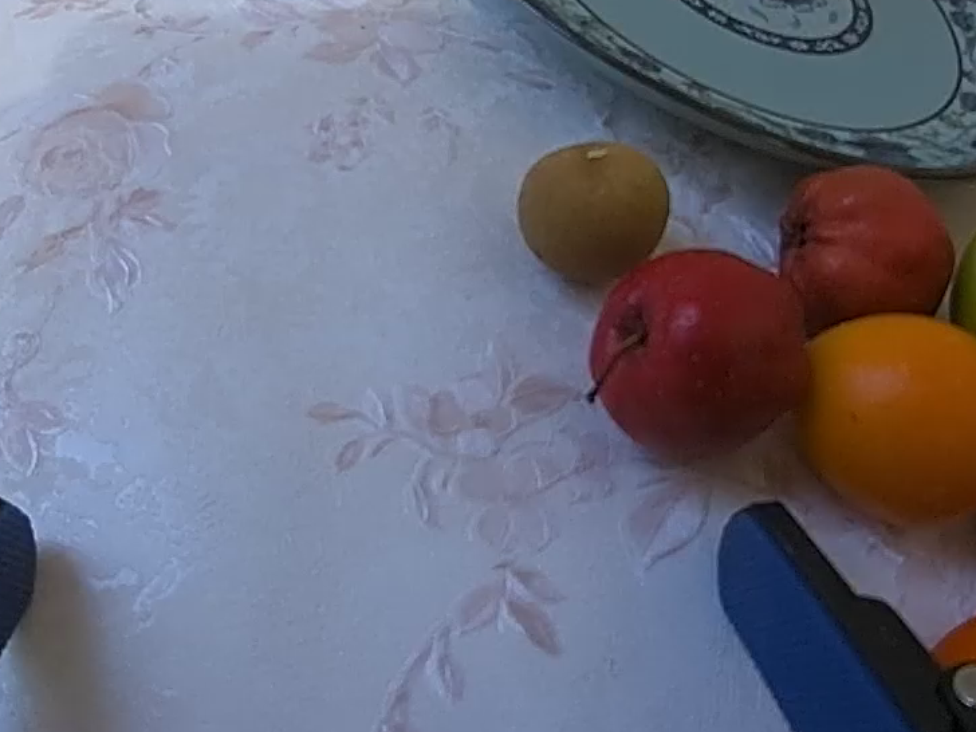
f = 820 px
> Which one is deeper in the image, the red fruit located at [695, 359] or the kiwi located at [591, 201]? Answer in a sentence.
The kiwi is farther.
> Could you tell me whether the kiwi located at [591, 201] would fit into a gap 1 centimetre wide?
nope
